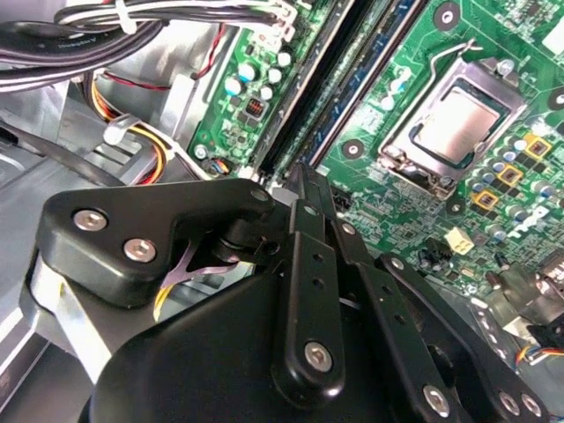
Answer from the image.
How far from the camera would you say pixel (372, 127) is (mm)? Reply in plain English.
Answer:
The distance from the camera to pixel (372, 127) is 187 millimetres.
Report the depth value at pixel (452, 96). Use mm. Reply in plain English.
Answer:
Pixel (452, 96) appears at a camera distance of 171 millimetres.
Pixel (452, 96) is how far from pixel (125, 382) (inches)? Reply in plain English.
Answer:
The vector from pixel (125, 382) to pixel (452, 96) has a length of 7 inches.
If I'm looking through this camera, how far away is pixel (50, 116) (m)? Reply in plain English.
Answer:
In this image, the depth of pixel (50, 116) is roughly 0.15 metres.
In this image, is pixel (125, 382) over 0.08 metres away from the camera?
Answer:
No
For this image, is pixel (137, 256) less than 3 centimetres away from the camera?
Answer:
No
